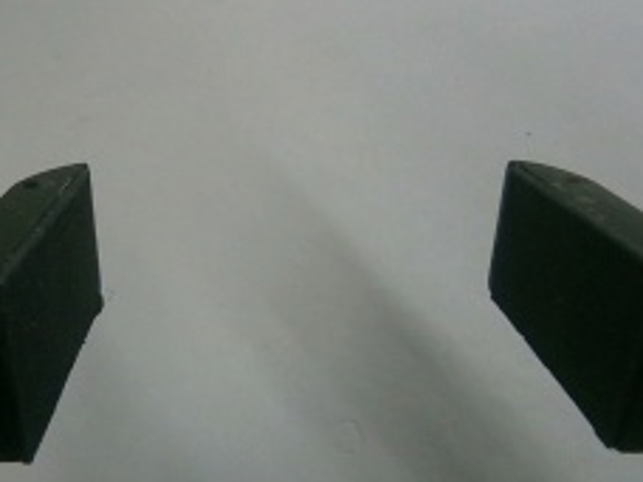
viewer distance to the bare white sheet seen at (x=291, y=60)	18.8 cm.
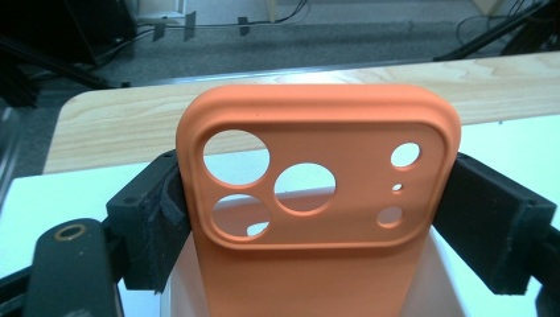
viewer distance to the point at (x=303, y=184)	22.6 cm.
